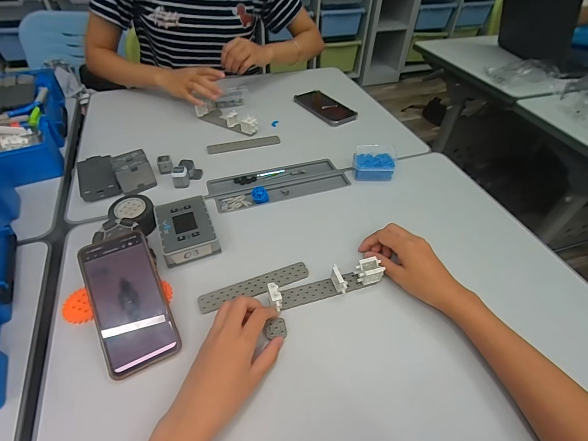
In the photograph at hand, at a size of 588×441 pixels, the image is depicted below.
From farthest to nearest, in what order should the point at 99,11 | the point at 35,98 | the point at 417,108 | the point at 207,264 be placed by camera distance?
the point at 417,108
the point at 99,11
the point at 35,98
the point at 207,264

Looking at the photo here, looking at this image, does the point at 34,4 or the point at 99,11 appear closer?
the point at 99,11

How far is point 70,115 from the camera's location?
0.72 m

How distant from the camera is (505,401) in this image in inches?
13.47

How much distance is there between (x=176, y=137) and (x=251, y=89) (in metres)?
0.28

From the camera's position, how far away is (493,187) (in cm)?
144.2

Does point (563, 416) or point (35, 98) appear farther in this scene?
point (35, 98)

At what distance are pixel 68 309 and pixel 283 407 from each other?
0.948 ft

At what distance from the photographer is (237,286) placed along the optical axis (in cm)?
42.4

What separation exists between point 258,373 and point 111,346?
0.17 m

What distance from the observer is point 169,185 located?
570mm

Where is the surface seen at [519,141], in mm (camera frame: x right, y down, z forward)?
(883, -309, 1248)

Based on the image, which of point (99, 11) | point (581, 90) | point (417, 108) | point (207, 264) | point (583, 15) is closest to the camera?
point (207, 264)

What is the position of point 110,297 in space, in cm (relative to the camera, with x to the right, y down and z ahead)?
(-21.3, 9.0, 36.9)

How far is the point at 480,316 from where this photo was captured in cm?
36.4

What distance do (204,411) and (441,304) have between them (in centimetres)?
28.3

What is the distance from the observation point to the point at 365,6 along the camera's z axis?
191.7cm

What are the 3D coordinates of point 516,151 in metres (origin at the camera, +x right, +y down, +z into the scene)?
(0.893, -0.279, 1.279)

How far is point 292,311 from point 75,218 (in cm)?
38.1

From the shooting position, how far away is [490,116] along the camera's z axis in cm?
133.4

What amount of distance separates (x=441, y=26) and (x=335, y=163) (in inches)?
83.56

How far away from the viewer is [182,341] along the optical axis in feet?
1.23

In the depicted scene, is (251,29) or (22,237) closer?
(22,237)
